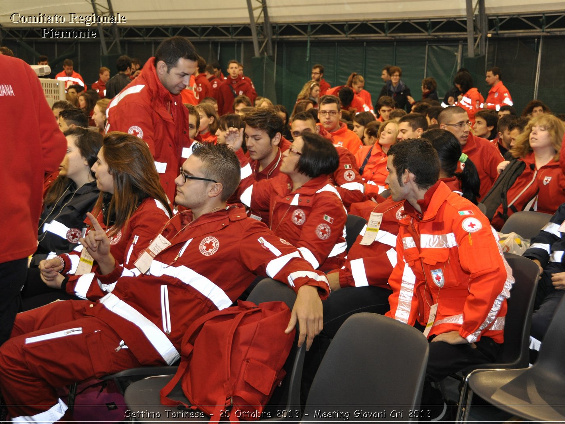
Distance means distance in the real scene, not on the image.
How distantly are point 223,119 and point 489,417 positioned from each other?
10.8ft

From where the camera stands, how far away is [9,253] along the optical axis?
2171 mm

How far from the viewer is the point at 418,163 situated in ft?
8.65

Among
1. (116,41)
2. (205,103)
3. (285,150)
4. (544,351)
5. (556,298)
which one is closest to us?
(544,351)

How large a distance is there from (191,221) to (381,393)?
1.23 metres

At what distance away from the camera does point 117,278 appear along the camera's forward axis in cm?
270

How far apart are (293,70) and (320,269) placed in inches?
447

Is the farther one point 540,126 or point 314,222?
point 540,126

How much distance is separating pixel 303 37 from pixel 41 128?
480 inches

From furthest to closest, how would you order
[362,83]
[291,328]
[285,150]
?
[362,83] > [285,150] > [291,328]

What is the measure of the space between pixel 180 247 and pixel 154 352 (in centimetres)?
46

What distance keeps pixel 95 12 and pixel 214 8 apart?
11.9 feet

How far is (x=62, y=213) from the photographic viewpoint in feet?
10.6

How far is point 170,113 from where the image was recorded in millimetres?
3928

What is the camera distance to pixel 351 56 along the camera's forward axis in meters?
13.4

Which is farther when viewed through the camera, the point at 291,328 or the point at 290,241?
the point at 290,241

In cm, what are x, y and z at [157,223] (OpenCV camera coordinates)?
(-62, 6, 273)

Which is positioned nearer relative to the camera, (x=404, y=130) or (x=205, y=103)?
(x=404, y=130)

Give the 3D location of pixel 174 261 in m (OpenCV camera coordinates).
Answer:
(-0.48, 0.22, 2.42)

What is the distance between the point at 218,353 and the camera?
1.98 metres

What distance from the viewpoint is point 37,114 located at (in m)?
2.27

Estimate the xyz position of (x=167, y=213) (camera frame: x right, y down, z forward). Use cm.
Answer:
(-59, 1, 281)

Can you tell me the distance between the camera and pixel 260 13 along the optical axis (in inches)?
543
